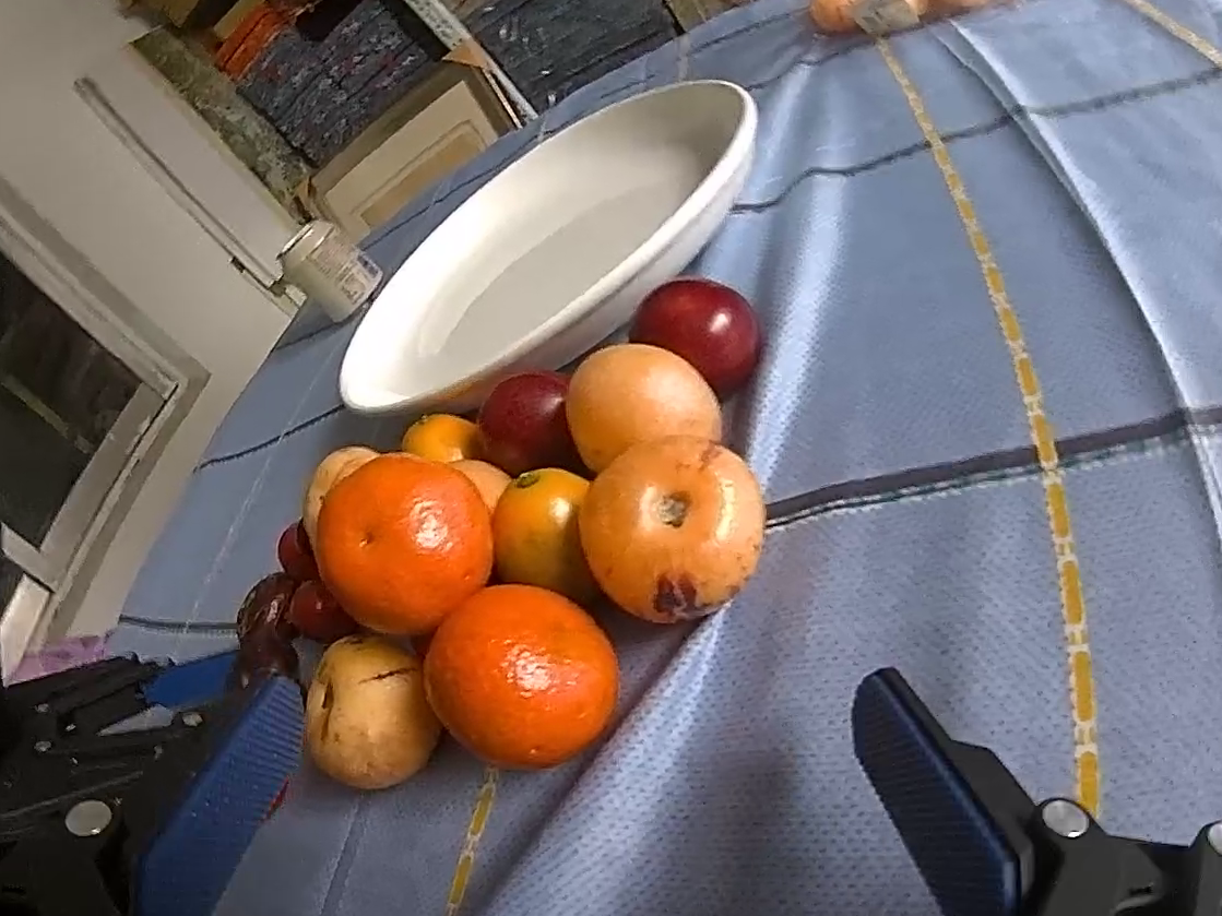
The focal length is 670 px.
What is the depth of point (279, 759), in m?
0.099
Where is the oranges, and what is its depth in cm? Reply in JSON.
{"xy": [521, 678], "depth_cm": 14.3}
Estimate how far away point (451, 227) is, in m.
0.423
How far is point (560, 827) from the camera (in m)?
0.143
